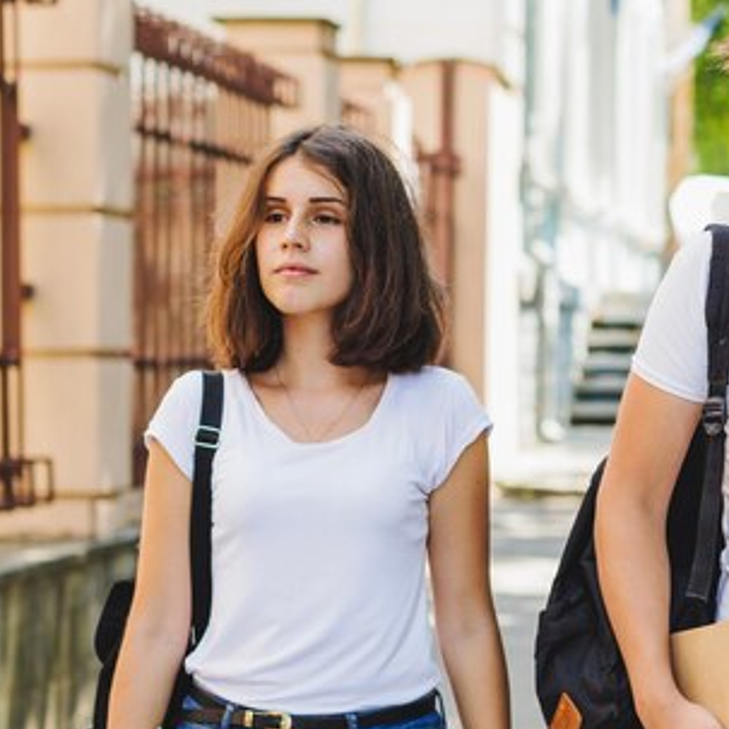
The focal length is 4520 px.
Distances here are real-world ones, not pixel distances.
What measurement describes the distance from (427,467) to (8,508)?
335 inches

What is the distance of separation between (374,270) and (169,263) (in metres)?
11.1

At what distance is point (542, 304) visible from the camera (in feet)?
111

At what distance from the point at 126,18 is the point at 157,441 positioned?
9404 millimetres

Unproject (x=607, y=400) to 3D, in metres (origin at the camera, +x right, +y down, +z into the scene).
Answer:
(2.03, 0.30, 37.83)

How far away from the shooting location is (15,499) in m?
14.3

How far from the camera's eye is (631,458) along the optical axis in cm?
555

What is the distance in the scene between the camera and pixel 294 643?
18.2ft

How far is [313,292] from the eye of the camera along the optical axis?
5.70 metres

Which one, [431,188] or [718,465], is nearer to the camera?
[718,465]

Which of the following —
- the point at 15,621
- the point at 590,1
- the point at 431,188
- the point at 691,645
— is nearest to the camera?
the point at 691,645

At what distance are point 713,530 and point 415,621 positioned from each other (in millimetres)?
420

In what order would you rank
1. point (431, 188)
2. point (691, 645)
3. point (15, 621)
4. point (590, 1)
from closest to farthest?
point (691, 645) < point (15, 621) < point (431, 188) < point (590, 1)

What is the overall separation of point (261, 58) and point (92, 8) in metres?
6.02

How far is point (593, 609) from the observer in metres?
5.73

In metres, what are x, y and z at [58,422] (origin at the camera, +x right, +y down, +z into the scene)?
(-0.99, 0.19, 14.69)

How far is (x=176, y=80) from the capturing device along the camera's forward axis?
16.5 metres

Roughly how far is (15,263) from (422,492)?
29.2ft

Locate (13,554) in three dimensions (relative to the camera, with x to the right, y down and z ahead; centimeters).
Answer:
(-105, 57, 1356)

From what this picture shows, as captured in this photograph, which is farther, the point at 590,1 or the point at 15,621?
the point at 590,1

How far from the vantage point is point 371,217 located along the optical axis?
5759mm

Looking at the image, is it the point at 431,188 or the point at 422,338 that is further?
the point at 431,188

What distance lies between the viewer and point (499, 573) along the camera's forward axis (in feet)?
66.7
